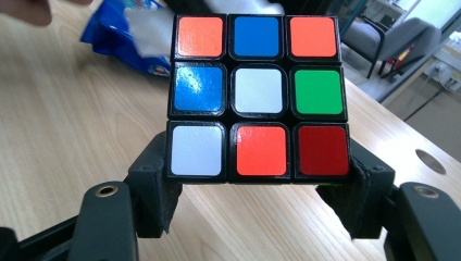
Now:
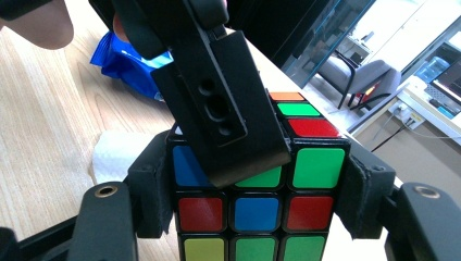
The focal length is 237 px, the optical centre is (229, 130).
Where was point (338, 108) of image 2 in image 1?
[367, 77]
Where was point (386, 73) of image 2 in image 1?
[422, 33]
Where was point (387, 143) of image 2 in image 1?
[423, 108]
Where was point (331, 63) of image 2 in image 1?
[356, 30]
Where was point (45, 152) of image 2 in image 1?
[40, 129]
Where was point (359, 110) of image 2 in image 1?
[391, 77]
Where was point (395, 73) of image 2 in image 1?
[433, 31]
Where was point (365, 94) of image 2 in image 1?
[399, 59]
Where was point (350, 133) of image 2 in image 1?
[380, 102]
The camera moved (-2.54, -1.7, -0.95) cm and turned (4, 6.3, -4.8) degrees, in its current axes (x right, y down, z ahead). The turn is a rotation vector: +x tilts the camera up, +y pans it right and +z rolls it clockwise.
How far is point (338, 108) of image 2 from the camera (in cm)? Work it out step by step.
In image 1: (367, 77)
Lens distortion: small
With the camera's turn undone = (367, 77) rotated by (-4, -6.3, 4.8) degrees = (336, 106)
Parallax in x = 336 − 338 = -2 px, too small to triangulate
Depth by eye ≈ 309.4 cm
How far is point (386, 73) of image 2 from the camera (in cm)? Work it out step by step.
In image 1: (422, 33)
Lens distortion: small
With the camera's turn undone = (422, 33) rotated by (-4, -6.3, 4.8) degrees = (384, 72)
Parallax in x = 384 − 386 = -2 px, too small to triangulate
Depth by eye ≈ 318.8 cm
